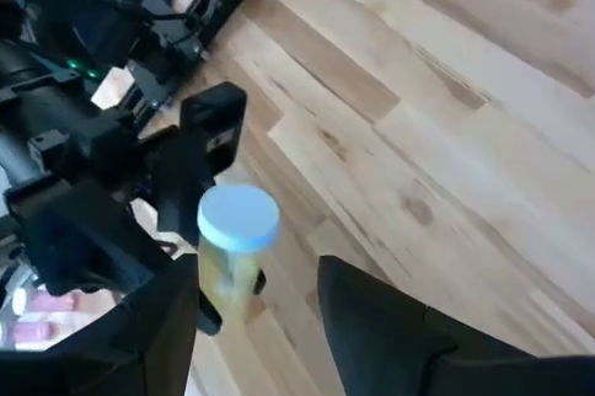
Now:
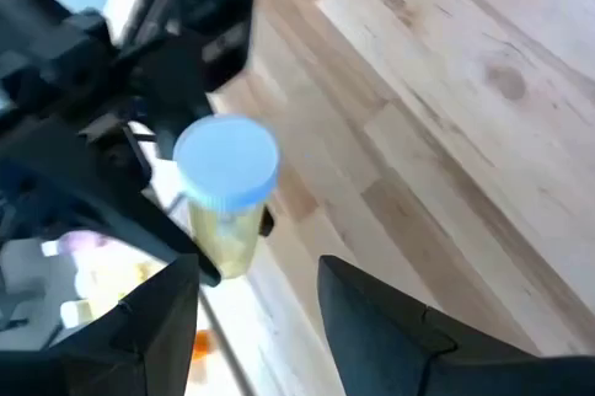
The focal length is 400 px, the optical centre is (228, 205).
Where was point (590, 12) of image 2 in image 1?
[468, 165]
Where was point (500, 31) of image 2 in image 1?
[410, 170]
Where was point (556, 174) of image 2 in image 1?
[459, 285]
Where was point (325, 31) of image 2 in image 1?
[275, 155]
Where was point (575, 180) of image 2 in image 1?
[473, 291]
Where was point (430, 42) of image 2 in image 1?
[359, 173]
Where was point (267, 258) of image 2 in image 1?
[216, 357]
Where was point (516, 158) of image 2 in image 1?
[429, 270]
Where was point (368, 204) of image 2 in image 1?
[310, 306]
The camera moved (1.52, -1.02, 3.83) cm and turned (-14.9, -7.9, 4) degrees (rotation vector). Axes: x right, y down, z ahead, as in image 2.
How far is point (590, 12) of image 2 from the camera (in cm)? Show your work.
In image 1: (468, 165)
Lens distortion: small
Corrected for the turn = (468, 165) rotated by (14.9, 7.9, -4) degrees = (565, 21)
Shift in x = 565 - 590 = -25 px
Pixels from centre = 565 - 228 = 337 px
Depth = (focal length * move right - pixels from centre * move ahead) / shift = (400 * 1.52 - 337 * 3.83) / (-25) = (608 - 1290.71) / (-25) = -682.71 / (-25) = 27.3 cm
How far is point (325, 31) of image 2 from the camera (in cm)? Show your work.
In image 1: (275, 155)
Lens distortion: small
Corrected for the turn = (275, 155) rotated by (14.9, 7.9, -4) degrees = (330, 34)
Shift in x = 330 - 325 = 5 px, too small to triangulate
Depth: about 41.4 cm
